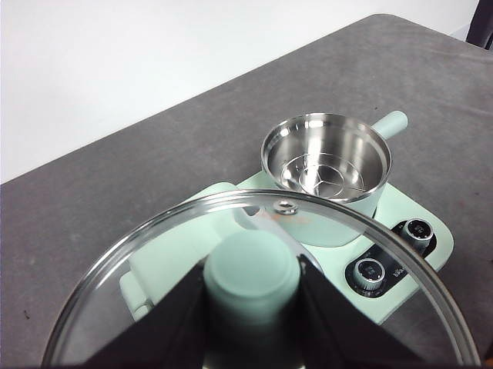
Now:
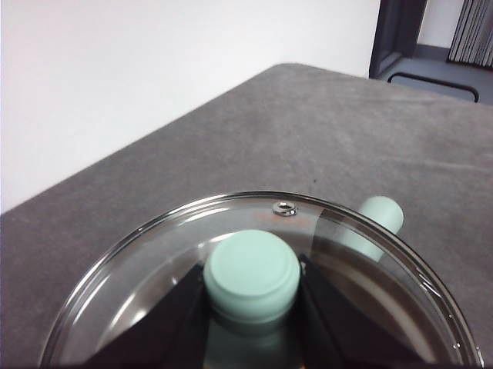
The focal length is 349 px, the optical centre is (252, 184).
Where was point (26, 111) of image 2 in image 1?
[206, 39]
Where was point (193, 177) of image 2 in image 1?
[295, 95]
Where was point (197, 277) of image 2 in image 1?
on the gripper
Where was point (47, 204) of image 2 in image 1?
[208, 98]
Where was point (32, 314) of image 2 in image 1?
[207, 150]
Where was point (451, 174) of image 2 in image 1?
[477, 117]
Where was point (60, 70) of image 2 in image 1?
[227, 15]
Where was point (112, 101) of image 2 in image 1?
[251, 36]
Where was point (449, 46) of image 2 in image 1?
out of view
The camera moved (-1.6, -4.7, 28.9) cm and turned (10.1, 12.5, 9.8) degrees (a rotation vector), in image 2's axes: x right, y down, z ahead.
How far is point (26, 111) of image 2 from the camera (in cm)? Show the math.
In image 1: (206, 39)
Lens distortion: small
Corrected for the turn = (206, 39) rotated by (-10.1, -12.5, -9.8) degrees = (110, 117)
Disparity in x = 110 - 26 = 84 px
Pixels from centre = 110 - 252 = -142 px
Depth = (focal length * move right - pixels from centre * move ahead) / disparity = (349 * (-1.6) - (-142) * 28.9) / 84 = (-558.4 - (-4103.8)) / 84 = 3545.4 / 84 = 42.2 cm
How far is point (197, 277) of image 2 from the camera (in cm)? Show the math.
In image 1: it moves with the camera, so can't triangulate
Estimated depth: about 10.3 cm
